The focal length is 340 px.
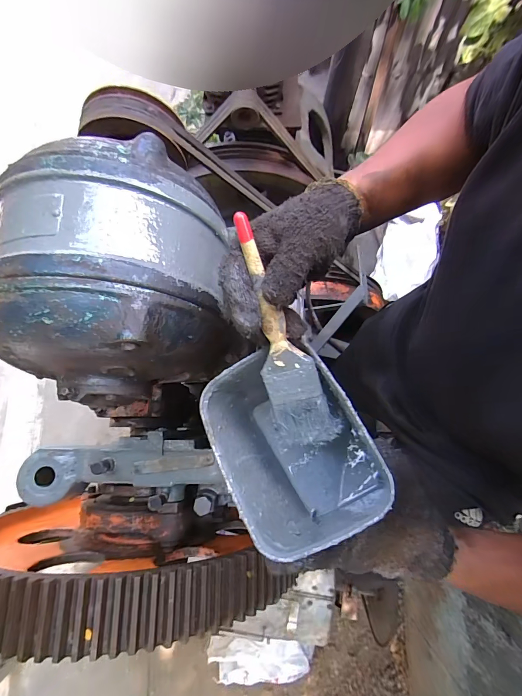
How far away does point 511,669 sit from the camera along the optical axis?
125.9cm

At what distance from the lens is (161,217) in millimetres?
343

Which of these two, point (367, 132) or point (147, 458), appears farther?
point (367, 132)

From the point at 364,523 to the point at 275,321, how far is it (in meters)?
0.160

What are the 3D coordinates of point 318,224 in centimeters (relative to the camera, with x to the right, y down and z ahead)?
(4.5, -9.5, 26.0)

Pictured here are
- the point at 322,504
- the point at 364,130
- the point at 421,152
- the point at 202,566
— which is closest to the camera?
the point at 421,152

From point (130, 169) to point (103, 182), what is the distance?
0.030m

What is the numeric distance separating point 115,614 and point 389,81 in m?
2.352

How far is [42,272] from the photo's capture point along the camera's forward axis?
29.1 cm

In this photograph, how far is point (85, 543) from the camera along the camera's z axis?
74.3cm

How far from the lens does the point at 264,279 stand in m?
0.255

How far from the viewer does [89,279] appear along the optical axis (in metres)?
0.297

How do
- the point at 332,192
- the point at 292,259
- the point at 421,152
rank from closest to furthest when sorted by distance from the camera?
the point at 292,259 < the point at 332,192 < the point at 421,152

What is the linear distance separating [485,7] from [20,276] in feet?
5.165

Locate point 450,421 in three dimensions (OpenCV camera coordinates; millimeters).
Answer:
(292, 113, 518)

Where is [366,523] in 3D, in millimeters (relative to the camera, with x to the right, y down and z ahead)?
(73, 122, 233)

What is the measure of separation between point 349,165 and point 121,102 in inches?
84.07

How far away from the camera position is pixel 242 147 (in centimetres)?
105.5

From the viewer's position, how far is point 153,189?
0.341 m

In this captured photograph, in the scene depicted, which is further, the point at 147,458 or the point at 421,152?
the point at 147,458

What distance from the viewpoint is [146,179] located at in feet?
1.108

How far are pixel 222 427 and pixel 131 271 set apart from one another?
0.169 metres

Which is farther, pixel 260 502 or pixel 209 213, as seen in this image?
pixel 209 213
